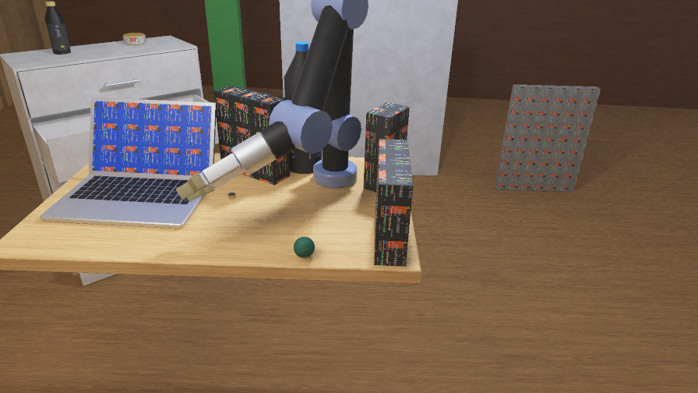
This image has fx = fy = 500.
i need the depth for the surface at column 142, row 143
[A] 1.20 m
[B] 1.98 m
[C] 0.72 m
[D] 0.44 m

A

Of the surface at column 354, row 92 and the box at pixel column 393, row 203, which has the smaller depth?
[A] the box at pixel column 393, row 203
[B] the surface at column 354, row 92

A

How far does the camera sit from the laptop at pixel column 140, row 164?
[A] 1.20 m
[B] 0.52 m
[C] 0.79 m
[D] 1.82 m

A

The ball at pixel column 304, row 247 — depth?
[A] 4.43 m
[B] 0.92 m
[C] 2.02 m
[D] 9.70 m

B

